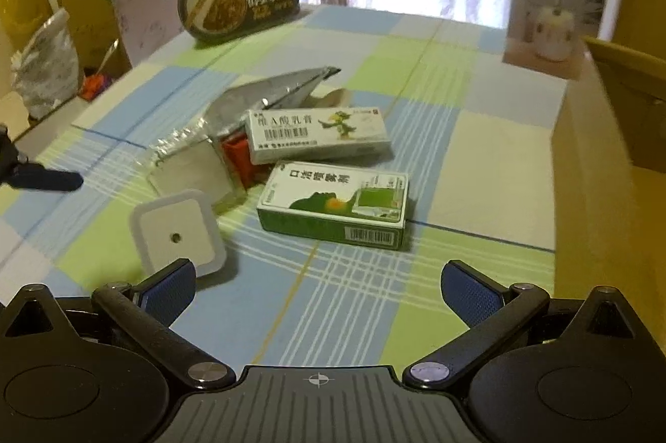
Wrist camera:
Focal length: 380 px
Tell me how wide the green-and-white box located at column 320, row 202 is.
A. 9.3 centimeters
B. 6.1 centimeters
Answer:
B.
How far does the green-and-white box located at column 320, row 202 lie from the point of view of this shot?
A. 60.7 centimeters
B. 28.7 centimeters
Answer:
B.
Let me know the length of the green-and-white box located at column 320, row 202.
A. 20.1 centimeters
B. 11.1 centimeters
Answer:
B.
